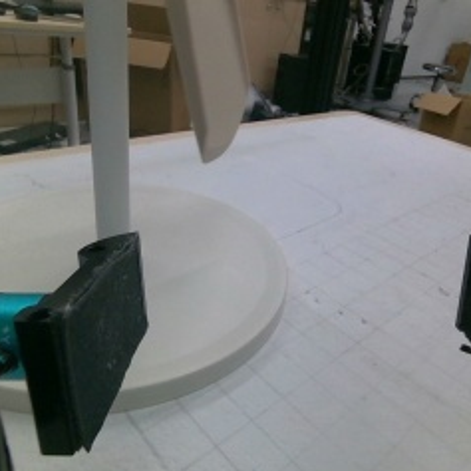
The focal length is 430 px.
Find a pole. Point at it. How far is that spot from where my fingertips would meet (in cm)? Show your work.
Where the fingertips would meet: at (297, 267), depth ~ 11.4 cm
Pole: at (106, 120), depth ~ 21.0 cm
Forward = object depth - fingertip depth = 21.0 - 11.4 = 9.6 cm
Right of the fingertips ~ -8.5 cm
Down from the fingertips ~ -6.5 cm
Total distance = sqrt(forward**2 + right**2 + down**2) = sqrt(9.6**2 + (-8.5)**2 + (-6.5)**2) = 14.4 cm
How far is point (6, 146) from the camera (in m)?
1.997
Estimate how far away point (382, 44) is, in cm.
368.2
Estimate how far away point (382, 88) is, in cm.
393.9
